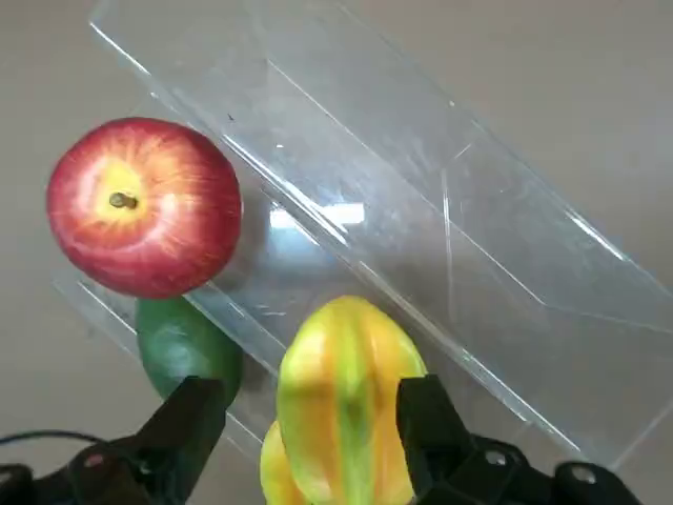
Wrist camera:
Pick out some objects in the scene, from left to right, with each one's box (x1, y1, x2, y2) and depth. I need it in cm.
red apple: [47, 118, 242, 298]; 15.8 cm
clear plastic container: [93, 0, 673, 465]; 31.5 cm
green avocado: [136, 297, 243, 406]; 23.9 cm

